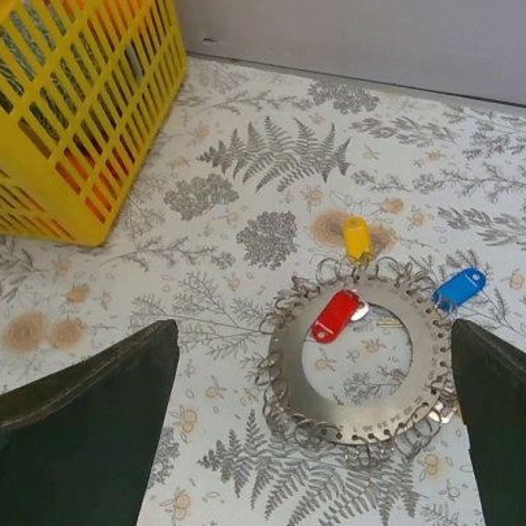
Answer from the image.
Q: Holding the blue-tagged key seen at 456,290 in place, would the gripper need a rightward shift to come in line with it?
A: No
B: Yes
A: B
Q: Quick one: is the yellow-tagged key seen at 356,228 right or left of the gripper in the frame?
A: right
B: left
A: A
